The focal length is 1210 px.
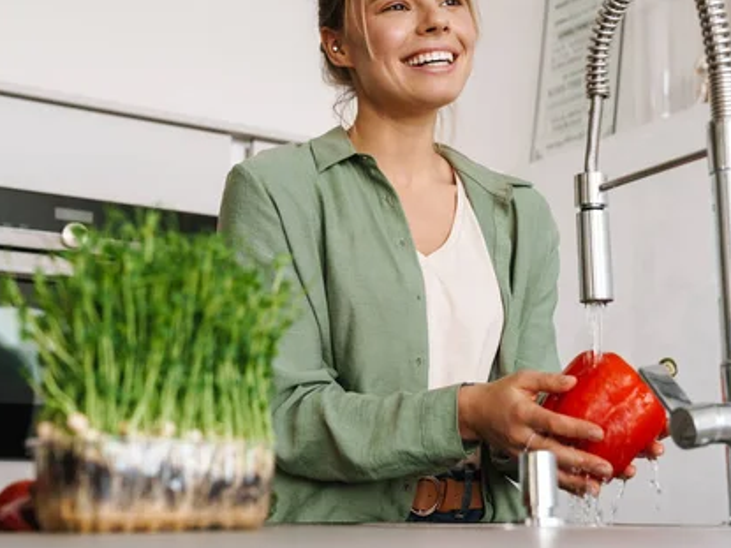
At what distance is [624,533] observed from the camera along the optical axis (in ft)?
2.54

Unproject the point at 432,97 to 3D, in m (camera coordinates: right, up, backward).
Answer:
(0.08, 0.21, -1.46)

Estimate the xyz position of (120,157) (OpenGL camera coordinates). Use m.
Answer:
(-0.56, 0.27, -2.80)

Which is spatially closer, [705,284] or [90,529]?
[90,529]

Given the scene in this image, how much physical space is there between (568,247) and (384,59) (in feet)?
4.49

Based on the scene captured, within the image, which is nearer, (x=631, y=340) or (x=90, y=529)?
(x=90, y=529)

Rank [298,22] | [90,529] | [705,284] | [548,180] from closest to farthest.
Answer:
1. [90,529]
2. [705,284]
3. [548,180]
4. [298,22]

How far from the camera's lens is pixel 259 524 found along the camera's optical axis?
27.4 inches

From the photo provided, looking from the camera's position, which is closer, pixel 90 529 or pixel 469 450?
pixel 90 529

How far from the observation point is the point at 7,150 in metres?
2.66

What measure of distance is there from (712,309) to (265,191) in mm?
1290

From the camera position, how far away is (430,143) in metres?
1.55

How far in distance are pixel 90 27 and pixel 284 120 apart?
22.3 inches

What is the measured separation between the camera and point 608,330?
2.56m

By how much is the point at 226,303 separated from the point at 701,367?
1.80 m

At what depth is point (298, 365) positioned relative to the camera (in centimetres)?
121

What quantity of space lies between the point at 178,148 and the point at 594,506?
2004 millimetres

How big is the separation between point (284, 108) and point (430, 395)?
7.43ft

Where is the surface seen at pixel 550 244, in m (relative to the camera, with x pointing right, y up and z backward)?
(0.24, 0.04, -1.53)

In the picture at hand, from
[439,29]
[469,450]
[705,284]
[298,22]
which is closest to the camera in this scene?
[469,450]

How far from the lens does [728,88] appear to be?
40.6 inches

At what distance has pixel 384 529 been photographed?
84 cm

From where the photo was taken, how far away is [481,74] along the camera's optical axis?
3.44 metres
